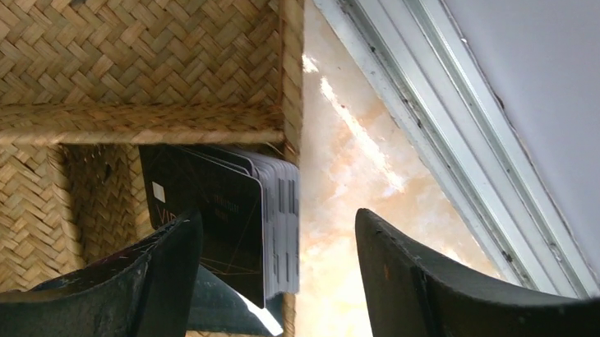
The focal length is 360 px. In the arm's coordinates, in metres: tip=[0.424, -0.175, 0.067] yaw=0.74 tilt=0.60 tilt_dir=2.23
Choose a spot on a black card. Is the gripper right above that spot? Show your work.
Black card: at (187, 182)
Going straight down, the gripper lands at: (279, 215)
Error right in the image ≈ -0.038 m
Error up in the image ≈ 0.013 m
Image right, in the arm's axes = (cos(yaw), sin(yaw)) = (cos(0.74), sin(0.74)) = (0.738, 0.674)
Image up, in the arm's axes = (-sin(yaw), cos(yaw)) = (-0.674, 0.738)
Move = error right × image right + error up × image up = -0.038 × (0.738, 0.674) + 0.013 × (-0.674, 0.738) = (-0.037, -0.016) m
Target = tip + move = (0.424, -0.175) + (-0.037, -0.016) = (0.387, -0.191) m
Distance to move = √((-0.037)² + (-0.016)²) = 0.040 m
Lined up (within 0.02 m)? 0.040 ≥ 0.02, so no
